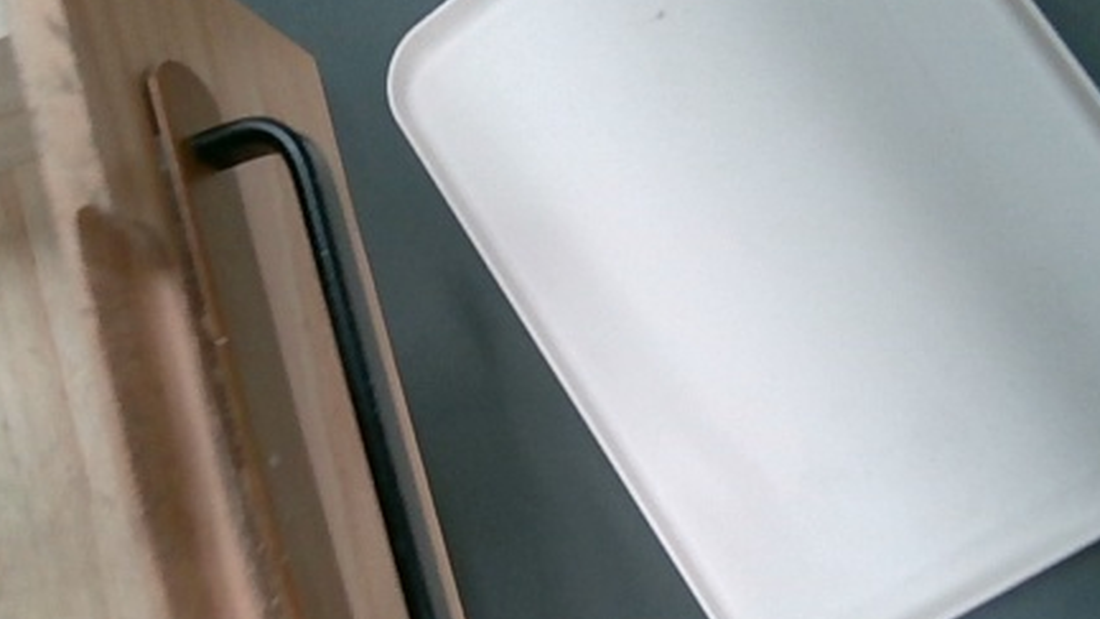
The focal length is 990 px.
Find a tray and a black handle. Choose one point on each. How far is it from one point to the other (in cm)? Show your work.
Tray: at (889, 324), depth ~ 45.7 cm
Black handle: at (235, 143), depth ~ 23.8 cm
Gap in the image plane ~ 23.6 cm
Depth gap = 45.7 - 23.8 = 21.9 cm
Distance = sqrt(gap in the image plane**2 + depth gap**2) = sqrt(23.6**2 + 21.9**2) = 32.2 cm
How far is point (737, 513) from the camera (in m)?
0.48
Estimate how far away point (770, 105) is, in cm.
46.8
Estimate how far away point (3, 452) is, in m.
0.33
